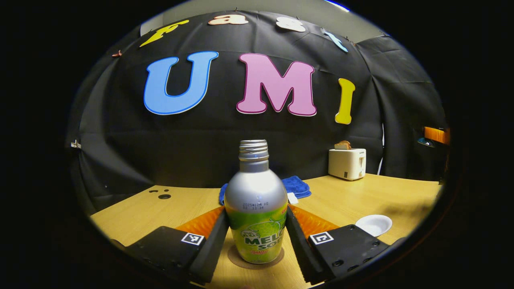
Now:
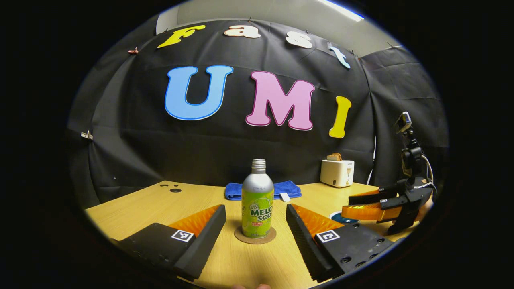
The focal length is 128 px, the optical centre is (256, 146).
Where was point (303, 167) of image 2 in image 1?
[308, 158]
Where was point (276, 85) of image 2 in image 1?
[270, 66]
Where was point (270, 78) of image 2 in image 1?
[262, 59]
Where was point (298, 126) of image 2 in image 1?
[300, 111]
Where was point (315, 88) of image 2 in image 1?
[315, 70]
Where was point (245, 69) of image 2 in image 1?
[233, 52]
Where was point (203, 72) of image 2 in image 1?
[184, 60]
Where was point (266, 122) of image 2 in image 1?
[261, 108]
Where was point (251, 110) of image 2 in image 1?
[243, 95]
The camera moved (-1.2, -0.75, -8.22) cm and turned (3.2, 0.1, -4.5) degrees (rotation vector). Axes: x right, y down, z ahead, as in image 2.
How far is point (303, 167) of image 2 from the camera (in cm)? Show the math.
Same point in image 1: (308, 158)
Lens distortion: small
With the camera's turn undone = (308, 158) rotated by (-3.2, -0.1, 4.5) degrees = (307, 169)
Disparity in x = 307 − 303 = 4 px, too small to triangulate
Estimated depth ≈ 55.6 cm
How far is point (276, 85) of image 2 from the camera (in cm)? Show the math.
Same point in image 1: (270, 66)
Lens distortion: too large to triangulate
Estimated depth ≈ 47.7 cm
